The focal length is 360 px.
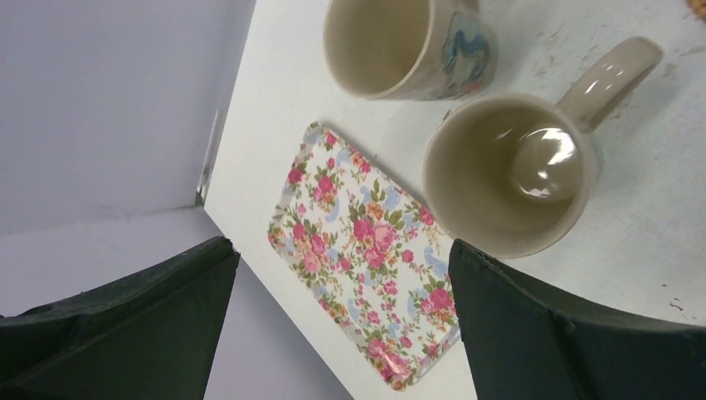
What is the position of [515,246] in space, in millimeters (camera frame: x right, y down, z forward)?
(94, 24, 205)

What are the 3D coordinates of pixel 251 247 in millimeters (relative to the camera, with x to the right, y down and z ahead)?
(-171, 73, 617)

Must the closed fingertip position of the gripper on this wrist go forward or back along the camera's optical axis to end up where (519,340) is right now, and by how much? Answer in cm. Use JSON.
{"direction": "back", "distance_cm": 6.6}

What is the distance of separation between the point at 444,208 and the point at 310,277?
331 mm

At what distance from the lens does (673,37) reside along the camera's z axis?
0.244 metres

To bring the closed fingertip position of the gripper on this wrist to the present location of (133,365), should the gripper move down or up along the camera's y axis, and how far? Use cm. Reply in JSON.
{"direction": "down", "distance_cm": 2.0}

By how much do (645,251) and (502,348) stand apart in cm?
25.4

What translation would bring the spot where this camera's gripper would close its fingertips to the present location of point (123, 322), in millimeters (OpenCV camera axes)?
(-44, 9, -72)

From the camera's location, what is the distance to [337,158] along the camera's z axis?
45.8 cm

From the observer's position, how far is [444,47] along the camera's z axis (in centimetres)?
23.1

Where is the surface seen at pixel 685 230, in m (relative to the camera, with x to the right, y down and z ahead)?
(0.238, 0.018, 0.253)

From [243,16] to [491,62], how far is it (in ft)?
1.334

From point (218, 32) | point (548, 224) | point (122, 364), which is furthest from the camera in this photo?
point (218, 32)

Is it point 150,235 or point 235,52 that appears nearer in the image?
point 235,52

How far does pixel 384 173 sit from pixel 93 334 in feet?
1.192

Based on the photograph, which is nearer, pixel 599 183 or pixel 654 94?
pixel 654 94

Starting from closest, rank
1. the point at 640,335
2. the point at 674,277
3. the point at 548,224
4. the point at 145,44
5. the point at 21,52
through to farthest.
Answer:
the point at 640,335 → the point at 548,224 → the point at 674,277 → the point at 21,52 → the point at 145,44

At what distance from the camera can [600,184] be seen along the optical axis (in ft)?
0.925

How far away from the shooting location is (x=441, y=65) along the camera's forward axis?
0.788ft

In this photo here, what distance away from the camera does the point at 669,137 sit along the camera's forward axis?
25.2 cm

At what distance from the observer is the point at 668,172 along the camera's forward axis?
255 mm

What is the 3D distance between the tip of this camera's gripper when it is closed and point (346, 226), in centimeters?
31.4

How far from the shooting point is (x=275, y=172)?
546 mm

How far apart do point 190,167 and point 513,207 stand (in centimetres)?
59.0

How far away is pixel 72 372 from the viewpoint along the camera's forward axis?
0.211 feet

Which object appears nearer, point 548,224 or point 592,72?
point 592,72

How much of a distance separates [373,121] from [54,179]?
475 mm
